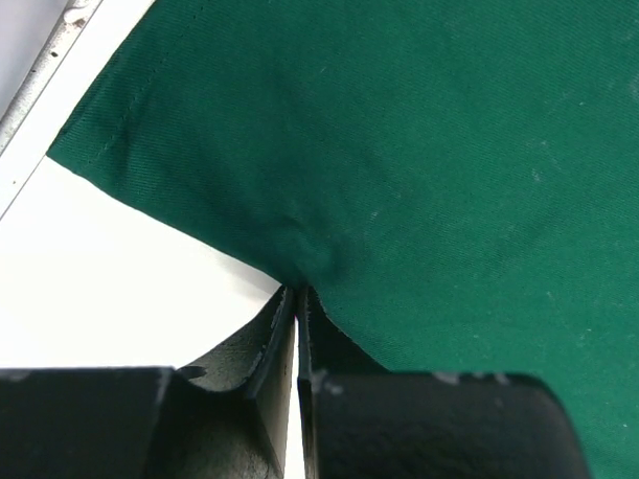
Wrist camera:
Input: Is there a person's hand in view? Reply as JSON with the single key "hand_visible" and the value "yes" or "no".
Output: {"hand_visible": "no"}
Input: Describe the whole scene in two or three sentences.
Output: A dark green piece of fabric lies over a smooth white surface, filling much of the view. Two black gripper fingers reach in from the bottom and meet at the edge of the fabric. A pale strip with a grimy, metallic-looking edge runs diagonally across the top left corner.
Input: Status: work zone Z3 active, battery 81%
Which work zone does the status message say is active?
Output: Zone Z3
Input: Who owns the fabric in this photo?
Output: The photo can't show who owns the fabric.
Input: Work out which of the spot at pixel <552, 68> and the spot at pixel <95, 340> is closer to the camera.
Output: spot at pixel <552, 68>
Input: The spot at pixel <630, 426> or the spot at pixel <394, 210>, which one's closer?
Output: spot at pixel <394, 210>
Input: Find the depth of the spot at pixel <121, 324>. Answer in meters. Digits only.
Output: 0.156
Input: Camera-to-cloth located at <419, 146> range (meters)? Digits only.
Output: 0.143
